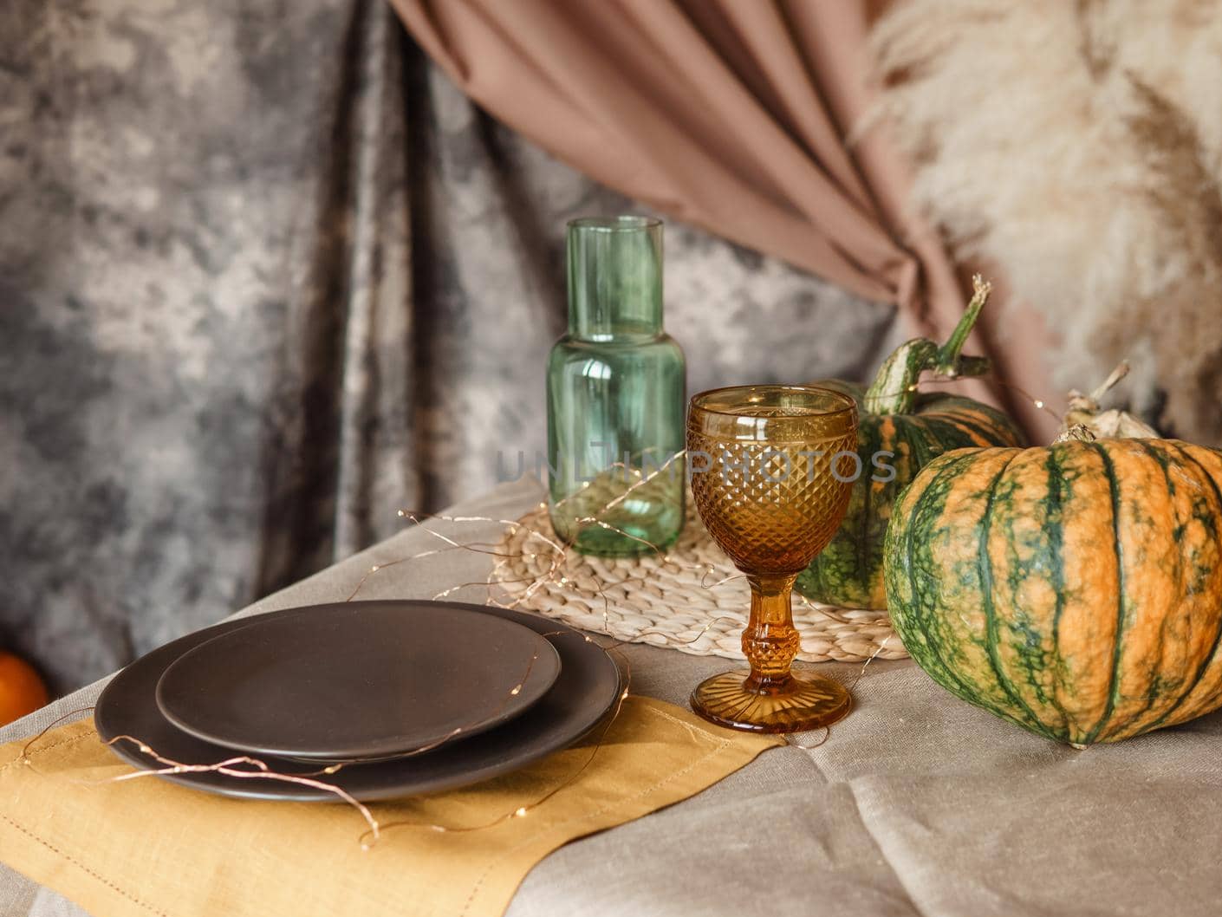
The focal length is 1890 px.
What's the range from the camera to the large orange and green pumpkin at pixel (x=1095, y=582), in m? In this image, the depth of the large orange and green pumpkin at pixel (x=1095, y=582) is roughly 0.876 m.
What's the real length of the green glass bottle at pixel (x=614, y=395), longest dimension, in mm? Based on the photo, the length of the green glass bottle at pixel (x=614, y=395) is estimated at 220 mm.
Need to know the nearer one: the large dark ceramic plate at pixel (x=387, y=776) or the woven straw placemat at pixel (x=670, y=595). Of the large dark ceramic plate at pixel (x=387, y=776) and the woven straw placemat at pixel (x=670, y=595), the one in front from the camera's view is the large dark ceramic plate.
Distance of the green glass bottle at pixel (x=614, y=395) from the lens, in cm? The distance between the lens and the green glass bottle at pixel (x=614, y=395) is 123.9 cm.
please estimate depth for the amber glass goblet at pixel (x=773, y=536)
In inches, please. The amber glass goblet at pixel (x=773, y=536) lies at roughly 37.5 in from the camera.
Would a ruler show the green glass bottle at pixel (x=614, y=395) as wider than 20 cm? no
